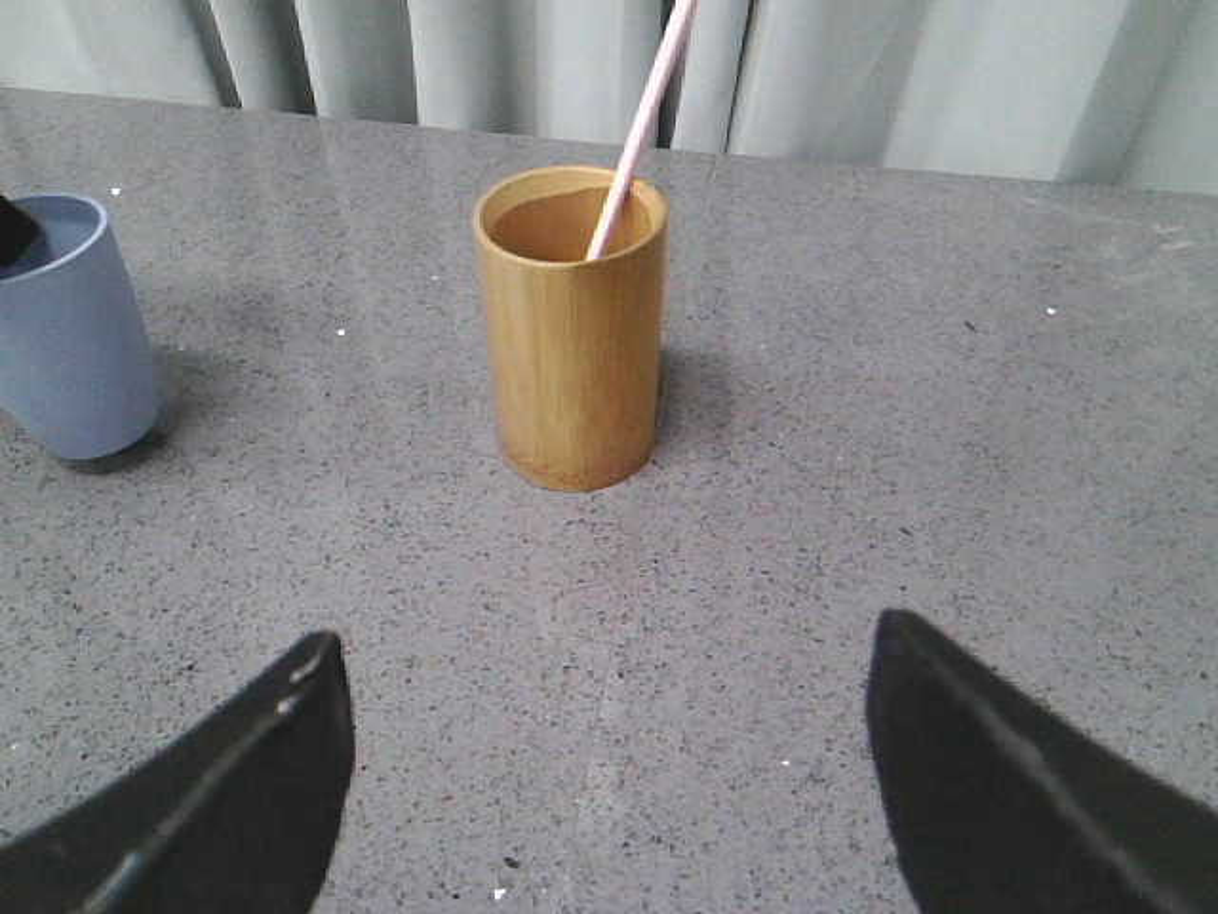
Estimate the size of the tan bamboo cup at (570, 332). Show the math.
Actual span ≈ 14.7 cm
Edges: (570, 166), (570, 490)
Span in the image = 490 − 166 = 324 px
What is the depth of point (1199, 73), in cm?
62.8
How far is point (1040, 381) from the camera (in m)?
0.512
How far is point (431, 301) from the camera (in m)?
0.563
